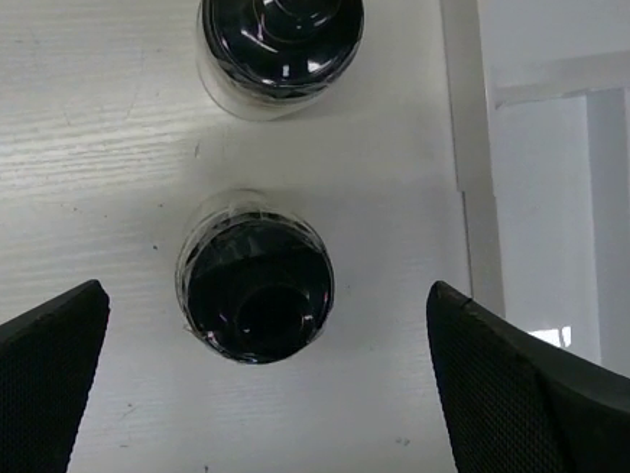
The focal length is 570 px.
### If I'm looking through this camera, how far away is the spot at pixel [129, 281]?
Somewhere near 30.4 cm.

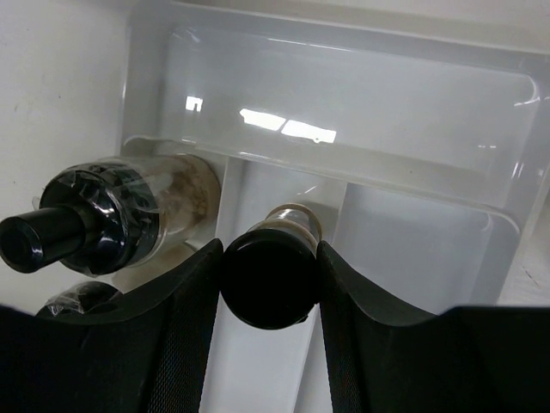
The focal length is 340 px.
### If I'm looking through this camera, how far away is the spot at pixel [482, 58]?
Somewhere near 21.0 cm.

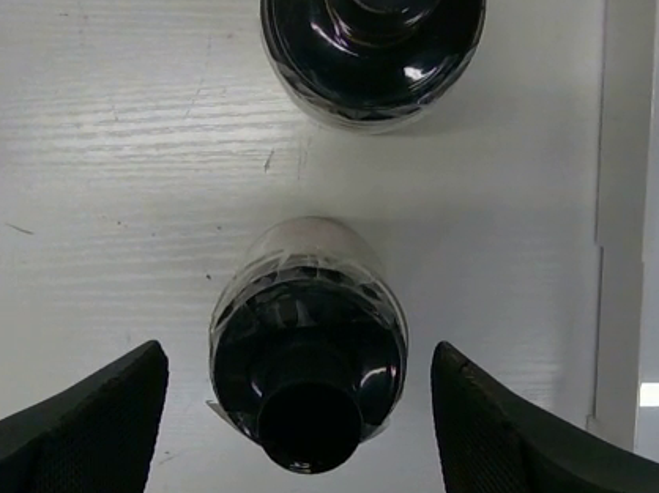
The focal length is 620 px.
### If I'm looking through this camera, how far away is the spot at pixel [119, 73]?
Somewhere near 26.4 cm.

